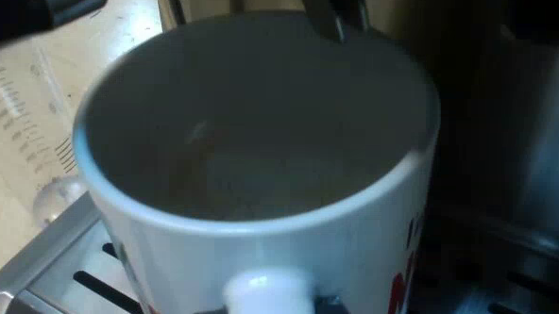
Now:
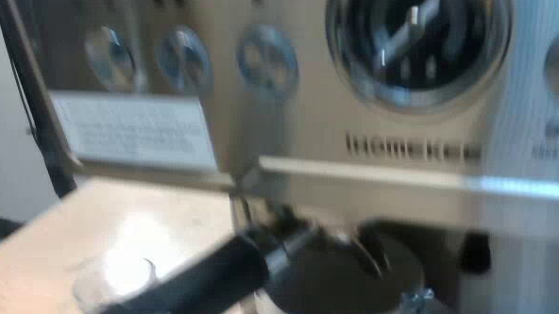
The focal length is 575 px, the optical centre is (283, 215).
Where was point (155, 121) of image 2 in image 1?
out of view
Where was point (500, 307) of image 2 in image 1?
[550, 131]
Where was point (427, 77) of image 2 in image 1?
out of view
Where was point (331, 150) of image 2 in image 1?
out of view
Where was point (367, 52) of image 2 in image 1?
out of view
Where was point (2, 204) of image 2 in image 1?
out of view
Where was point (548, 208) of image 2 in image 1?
out of view
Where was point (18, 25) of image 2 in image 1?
out of view
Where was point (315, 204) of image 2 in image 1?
out of view
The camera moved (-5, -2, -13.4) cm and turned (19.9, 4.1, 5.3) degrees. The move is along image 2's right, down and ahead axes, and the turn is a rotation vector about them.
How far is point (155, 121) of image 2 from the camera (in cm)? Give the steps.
Match in image 1: out of view, so can't triangulate
Depth: about 21.3 cm
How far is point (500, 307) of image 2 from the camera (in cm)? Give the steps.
Match in image 1: (550, 131)
Lens distortion: small
Without the rotation = (550, 131) rotated by (-19.9, -4.1, -5.3) degrees = (503, 310)
Shift in x = 503 - 500 = 3 px, too small to triangulate
Depth: about 31.3 cm
